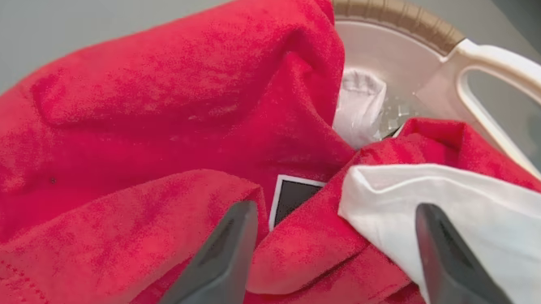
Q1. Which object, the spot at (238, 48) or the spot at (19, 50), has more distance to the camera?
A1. The spot at (19, 50).

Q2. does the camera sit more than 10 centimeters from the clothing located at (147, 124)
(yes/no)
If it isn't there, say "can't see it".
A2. Yes.

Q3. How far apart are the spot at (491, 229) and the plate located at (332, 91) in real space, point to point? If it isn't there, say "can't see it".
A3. can't see it

